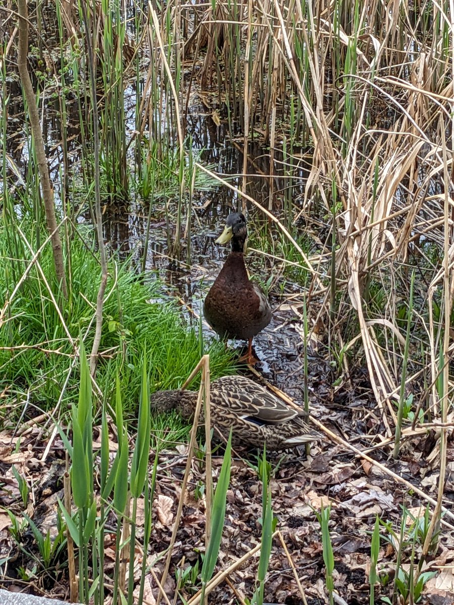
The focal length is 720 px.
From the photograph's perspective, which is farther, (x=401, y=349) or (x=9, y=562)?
(x=401, y=349)

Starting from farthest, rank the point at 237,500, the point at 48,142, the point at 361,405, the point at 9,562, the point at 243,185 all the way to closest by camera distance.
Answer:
the point at 48,142
the point at 243,185
the point at 361,405
the point at 237,500
the point at 9,562

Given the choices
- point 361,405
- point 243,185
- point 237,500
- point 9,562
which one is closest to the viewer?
point 9,562

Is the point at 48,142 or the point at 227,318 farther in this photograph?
the point at 48,142

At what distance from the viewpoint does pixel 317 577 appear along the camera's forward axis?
2660 mm

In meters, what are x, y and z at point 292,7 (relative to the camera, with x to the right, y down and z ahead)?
(0.44, -1.97, 4.78)

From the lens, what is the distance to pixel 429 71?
416cm

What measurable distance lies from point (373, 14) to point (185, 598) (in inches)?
184

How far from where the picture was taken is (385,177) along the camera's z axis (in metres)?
3.82

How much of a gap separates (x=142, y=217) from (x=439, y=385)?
329 centimetres

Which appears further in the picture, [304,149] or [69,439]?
[304,149]

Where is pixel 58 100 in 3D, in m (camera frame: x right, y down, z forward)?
(-1.66, -1.99, 7.03)

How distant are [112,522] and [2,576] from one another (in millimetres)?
486

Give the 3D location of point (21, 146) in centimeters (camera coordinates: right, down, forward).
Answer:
(-179, -136, 623)

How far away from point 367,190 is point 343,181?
6.4 inches

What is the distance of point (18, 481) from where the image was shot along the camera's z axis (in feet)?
8.86

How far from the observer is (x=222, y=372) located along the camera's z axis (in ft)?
13.0

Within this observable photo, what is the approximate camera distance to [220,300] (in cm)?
402

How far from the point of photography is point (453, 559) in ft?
8.75

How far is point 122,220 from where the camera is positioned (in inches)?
218

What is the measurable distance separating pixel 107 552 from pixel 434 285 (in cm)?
183

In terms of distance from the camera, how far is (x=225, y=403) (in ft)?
11.0

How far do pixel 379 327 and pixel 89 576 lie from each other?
2.30 m
